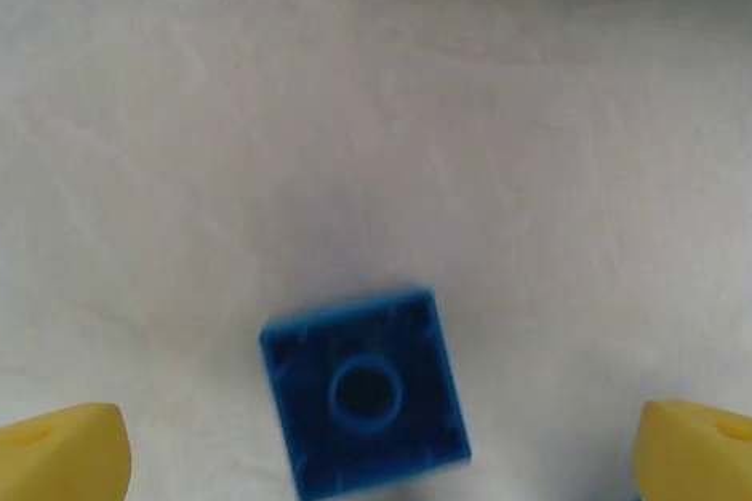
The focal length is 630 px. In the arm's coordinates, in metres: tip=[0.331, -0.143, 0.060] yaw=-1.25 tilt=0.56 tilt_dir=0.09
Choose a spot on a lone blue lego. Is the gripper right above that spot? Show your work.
Lone blue lego: at (365, 392)
Going straight down, the gripper lands at: (364, 405)
Gap right in the image ≈ 0.000 m
Gap up in the image ≈ 0.002 m
Image right, in the arm's axes = (cos(yaw), sin(yaw)) = (cos(-1.25), sin(-1.25)) = (0.315, -0.949)
Image up, in the arm's axes = (-sin(yaw), cos(yaw)) = (0.949, 0.315)
Move = gap right × image right + gap up × image up = 0.000 × (0.315, -0.949) + 0.002 × (0.949, 0.315) = (0.002, 0.001) m
Target = tip + move = (0.331, -0.143) + (0.002, 0.001) = (0.333, -0.142) m
Length of the move = √(0.002² + 0.001²) = 0.002 m
Lined up (within 0.02 m)? 0.002 < 0.02, so yes
